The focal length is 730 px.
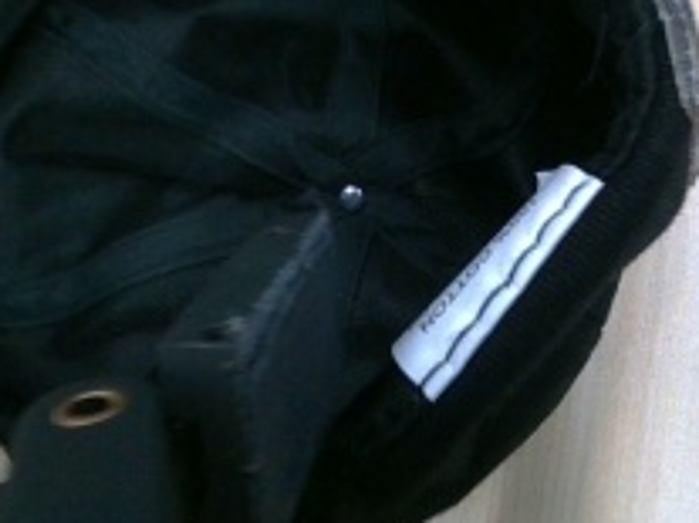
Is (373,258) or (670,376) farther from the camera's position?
(373,258)

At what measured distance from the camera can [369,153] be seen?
193mm

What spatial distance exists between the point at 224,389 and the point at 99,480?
0.01 m

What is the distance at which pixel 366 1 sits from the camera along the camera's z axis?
0.19 m

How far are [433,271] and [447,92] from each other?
0.05m

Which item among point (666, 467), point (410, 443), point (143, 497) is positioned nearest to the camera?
point (143, 497)

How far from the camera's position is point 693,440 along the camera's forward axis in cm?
16.0

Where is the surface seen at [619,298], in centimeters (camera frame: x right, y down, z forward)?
(6.7, 0.9, 17.3)

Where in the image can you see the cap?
[113, 116]

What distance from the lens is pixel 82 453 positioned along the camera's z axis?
6.4 centimetres

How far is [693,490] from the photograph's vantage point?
0.516 ft

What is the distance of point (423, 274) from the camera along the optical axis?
0.19m

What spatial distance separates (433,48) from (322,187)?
0.152 feet

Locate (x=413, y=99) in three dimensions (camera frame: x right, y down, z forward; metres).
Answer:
(0.017, -0.042, 0.189)

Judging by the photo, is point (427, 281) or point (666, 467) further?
point (427, 281)

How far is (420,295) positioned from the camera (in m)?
0.18

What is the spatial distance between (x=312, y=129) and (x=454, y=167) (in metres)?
0.04

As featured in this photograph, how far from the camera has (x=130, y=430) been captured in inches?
2.61

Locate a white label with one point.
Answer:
(498, 285)
